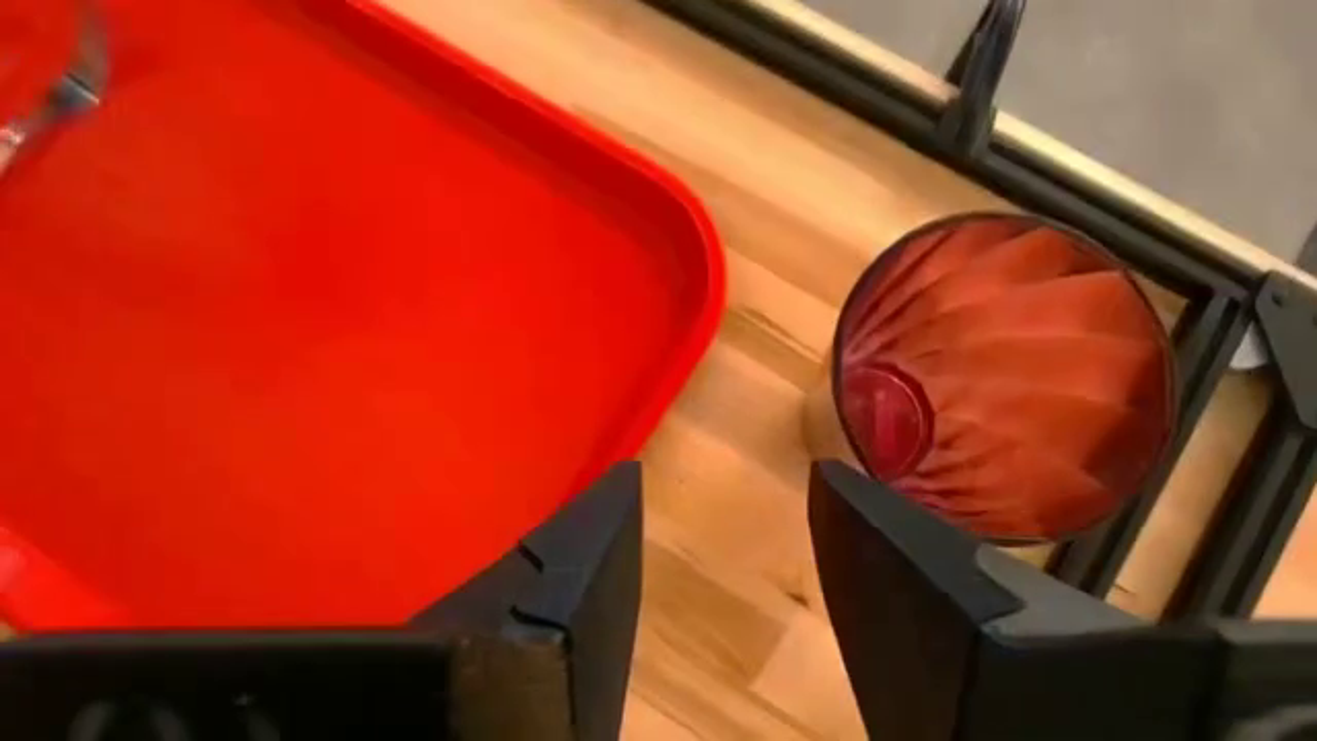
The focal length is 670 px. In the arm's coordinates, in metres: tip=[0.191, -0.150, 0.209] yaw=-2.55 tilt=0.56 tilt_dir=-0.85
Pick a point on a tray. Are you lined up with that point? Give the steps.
Tray: pixel (363, 287)
Where the gripper would land: (728, 498)
Offset right in the picture: about -0.189 m
Offset up in the picture: about 0.108 m
Picture right, in the arm's axes = (cos(yaw), sin(yaw)) = (cos(-2.55), sin(-2.55)) = (-0.830, -0.558)
Picture up, in the arm's axes = (-sin(yaw), cos(yaw)) = (0.558, -0.830)
Move = offset right * picture right + offset up * picture up = -0.189 * (-0.830, -0.558) + 0.108 * (0.558, -0.830) = (0.217, 0.016) m
Goal = tip + move = (0.191, -0.150) + (0.217, 0.016) = (0.408, -0.134) m
Distance to move = sqrt(0.217^2 + 0.016^2) = 0.218 m
Lined up (within 0.02 m)? 0.218 >= 0.02, so no
